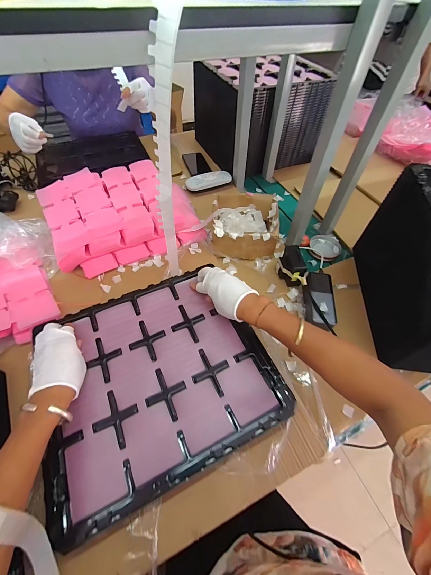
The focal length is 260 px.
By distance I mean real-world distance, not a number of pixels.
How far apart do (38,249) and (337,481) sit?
1.37 meters

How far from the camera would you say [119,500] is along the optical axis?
360 millimetres

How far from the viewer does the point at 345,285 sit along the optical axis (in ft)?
2.10

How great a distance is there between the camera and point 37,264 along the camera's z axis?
0.65 metres

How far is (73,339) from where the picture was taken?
43.6cm

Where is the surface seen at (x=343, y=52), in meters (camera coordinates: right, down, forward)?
(0.201, -0.369, 0.385)

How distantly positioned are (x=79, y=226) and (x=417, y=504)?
738mm

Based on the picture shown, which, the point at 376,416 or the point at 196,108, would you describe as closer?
the point at 376,416

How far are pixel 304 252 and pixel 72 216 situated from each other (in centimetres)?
62.3

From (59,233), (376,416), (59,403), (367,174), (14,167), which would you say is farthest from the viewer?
(367,174)

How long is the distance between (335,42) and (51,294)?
0.72m

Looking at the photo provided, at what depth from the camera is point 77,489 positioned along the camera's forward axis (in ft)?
1.22

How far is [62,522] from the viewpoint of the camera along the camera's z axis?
0.34m

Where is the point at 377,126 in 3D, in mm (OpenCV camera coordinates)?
(337, -335, 512)

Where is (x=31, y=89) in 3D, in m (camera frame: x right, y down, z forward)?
(-0.682, -0.740, 0.960)

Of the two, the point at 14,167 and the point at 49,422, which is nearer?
the point at 49,422

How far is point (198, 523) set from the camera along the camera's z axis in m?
0.39

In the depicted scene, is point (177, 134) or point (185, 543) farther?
point (177, 134)

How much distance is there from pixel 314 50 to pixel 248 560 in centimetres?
87.5

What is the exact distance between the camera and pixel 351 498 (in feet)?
3.40

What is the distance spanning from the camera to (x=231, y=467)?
0.42 meters

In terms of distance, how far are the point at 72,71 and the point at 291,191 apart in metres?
0.92

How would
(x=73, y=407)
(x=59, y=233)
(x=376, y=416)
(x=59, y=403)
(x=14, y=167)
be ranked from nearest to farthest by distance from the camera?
1. (x=376, y=416)
2. (x=59, y=403)
3. (x=73, y=407)
4. (x=59, y=233)
5. (x=14, y=167)
